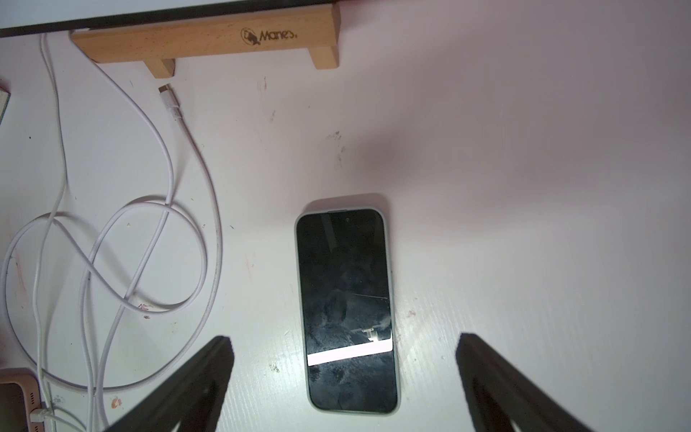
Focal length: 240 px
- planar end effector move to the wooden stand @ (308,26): Left 2.2 centimeters and up 11.7 centimeters
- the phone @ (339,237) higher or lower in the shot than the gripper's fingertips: Higher
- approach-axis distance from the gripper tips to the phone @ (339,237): 10.0 centimeters
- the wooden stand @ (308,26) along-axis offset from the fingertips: 11.6 centimeters
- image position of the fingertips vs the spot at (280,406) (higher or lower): Higher
